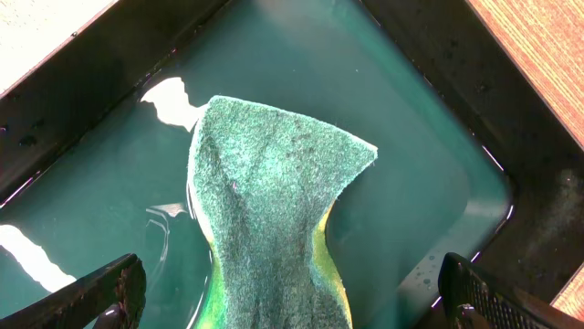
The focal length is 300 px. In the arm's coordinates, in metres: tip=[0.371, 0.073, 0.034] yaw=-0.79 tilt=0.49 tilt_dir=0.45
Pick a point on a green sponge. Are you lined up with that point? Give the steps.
Green sponge: pixel (273, 210)
Where the gripper would land: (282, 256)
Error right in the picture ≈ -0.004 m
Error up in the picture ≈ 0.017 m
Picture right, in the arm's axes = (cos(yaw), sin(yaw)) = (cos(-0.79), sin(-0.79)) = (0.704, -0.710)
Picture up, in the arm's axes = (-sin(yaw), cos(yaw)) = (0.710, 0.704)
Move = error right * picture right + error up * picture up = -0.004 * (0.704, -0.710) + 0.017 * (0.710, 0.704) = (0.009, 0.015) m
New position = tip + move = (0.371, 0.073) + (0.009, 0.015) = (0.380, 0.088) m
Distance to move = sqrt(0.009^2 + 0.015^2) = 0.017 m
Lined up (within 0.02 m)? 0.017 < 0.02, so yes
